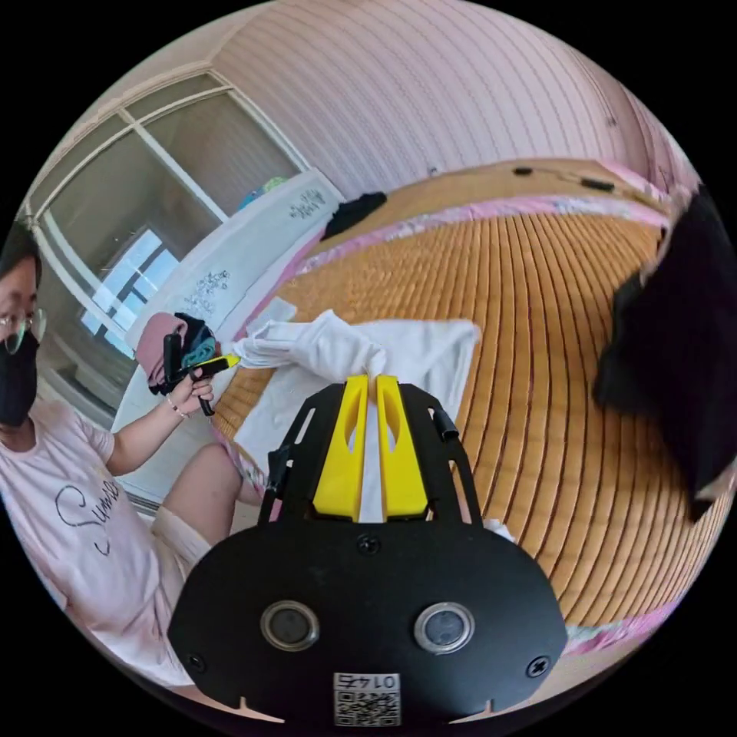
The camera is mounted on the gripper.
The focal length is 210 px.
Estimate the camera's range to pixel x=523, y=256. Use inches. 12.6
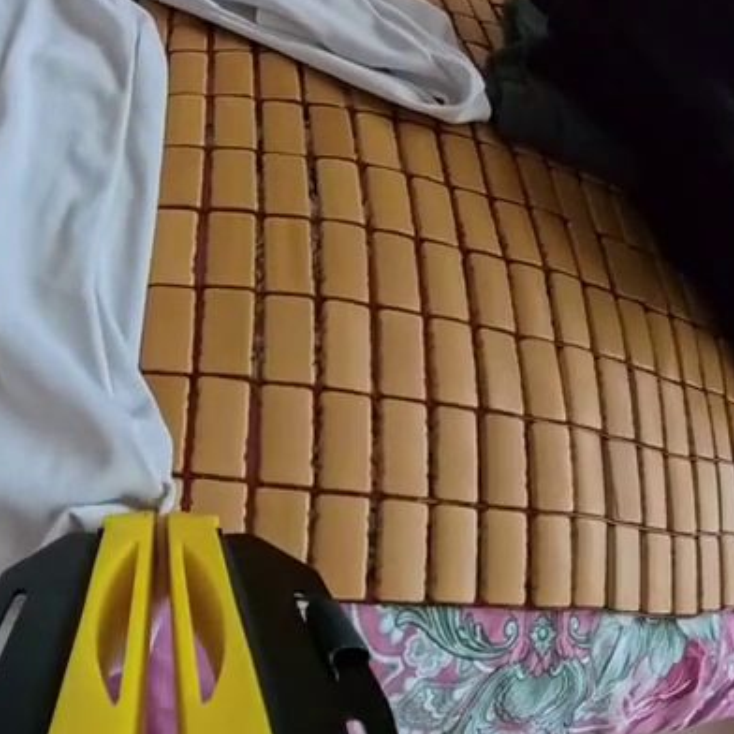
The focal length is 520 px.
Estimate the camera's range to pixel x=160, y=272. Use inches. 7.9
